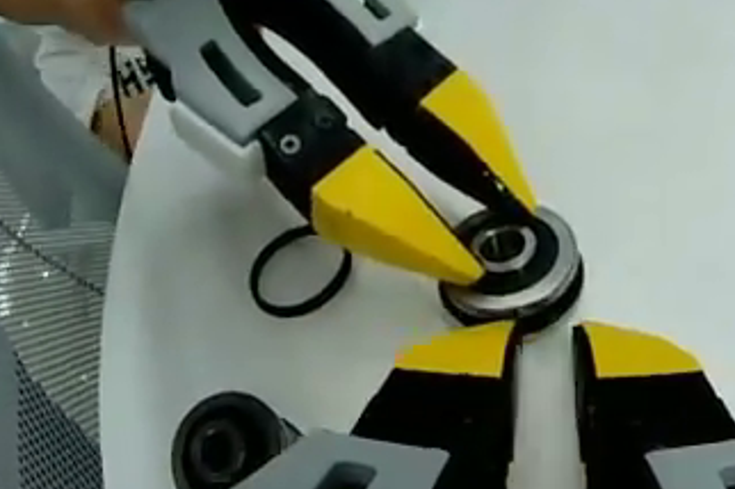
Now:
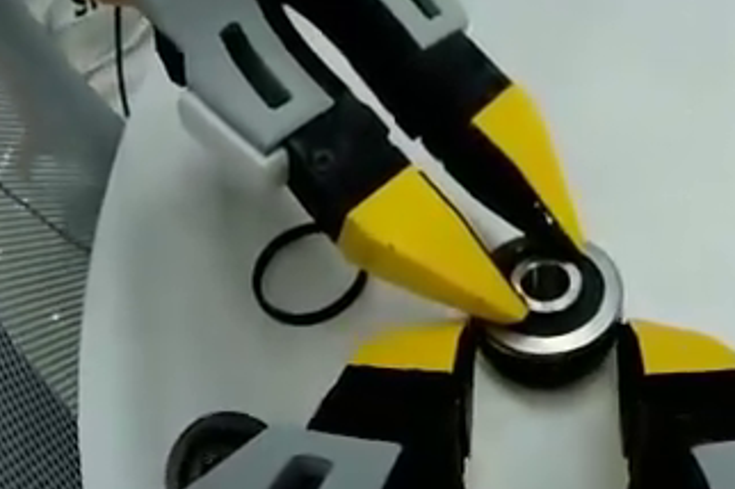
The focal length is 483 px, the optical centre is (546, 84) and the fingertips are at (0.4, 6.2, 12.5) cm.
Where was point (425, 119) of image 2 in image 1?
[383, 108]
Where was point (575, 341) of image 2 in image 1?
[531, 296]
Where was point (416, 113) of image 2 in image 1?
[375, 103]
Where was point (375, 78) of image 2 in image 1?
[338, 77]
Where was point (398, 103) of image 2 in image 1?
[360, 97]
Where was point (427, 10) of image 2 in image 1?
[379, 13]
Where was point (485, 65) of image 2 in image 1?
[431, 55]
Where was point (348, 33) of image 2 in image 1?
[311, 40]
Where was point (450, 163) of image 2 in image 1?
[411, 147]
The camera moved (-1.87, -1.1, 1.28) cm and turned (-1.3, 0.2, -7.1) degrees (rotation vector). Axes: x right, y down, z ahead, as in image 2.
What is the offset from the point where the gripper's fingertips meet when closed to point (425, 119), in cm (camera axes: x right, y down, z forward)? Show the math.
Same point in image 1: (383, 108)
Lens distortion: too large to triangulate
Estimated depth ≈ 13.2 cm
Right of the camera = (x - centre x) · depth / focal length = (425 - 546) · 13.2 / 483 = -3.3 cm
Down from the camera = (y - centre y) · depth / focal length = (119 - 84) · 13.2 / 483 = 1.0 cm
From the fingertips = (right, down, depth) - fingertips = (-3.3, 1.0, 13.2) - (0.4, 6.2, 12.5) = (-3.7, -5.2, 0.7) cm
Would the fingertips close on that exact spot? no
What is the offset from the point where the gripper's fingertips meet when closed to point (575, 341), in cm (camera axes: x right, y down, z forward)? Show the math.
Same point in image 1: (531, 296)
Lens distortion: too large to triangulate
Estimated depth ≈ 10.8 cm
Right of the camera ≈ 0.7 cm
Down from the camera ≈ 6.4 cm
From the fingertips = (right, down, depth) - fingertips = (0.7, 6.4, 10.8) - (0.4, 6.2, 12.5) = (0.3, 0.2, -1.7) cm
Would the fingertips close on that exact spot? yes
